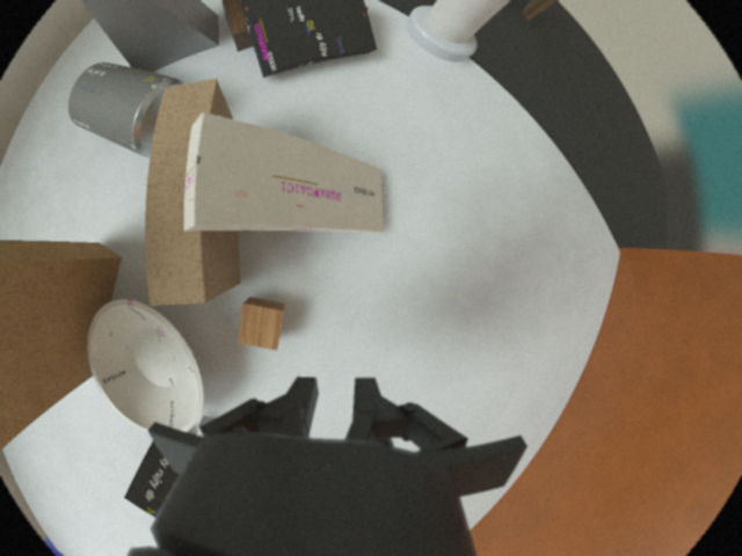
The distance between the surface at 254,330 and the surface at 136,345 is 13 cm.
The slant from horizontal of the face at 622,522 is 90 deg.
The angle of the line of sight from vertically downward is 17 deg.
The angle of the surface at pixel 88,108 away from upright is 54 deg.
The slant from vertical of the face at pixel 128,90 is 86 deg.
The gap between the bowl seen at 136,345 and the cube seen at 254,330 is 3 cm.
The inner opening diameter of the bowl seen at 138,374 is 11 cm.
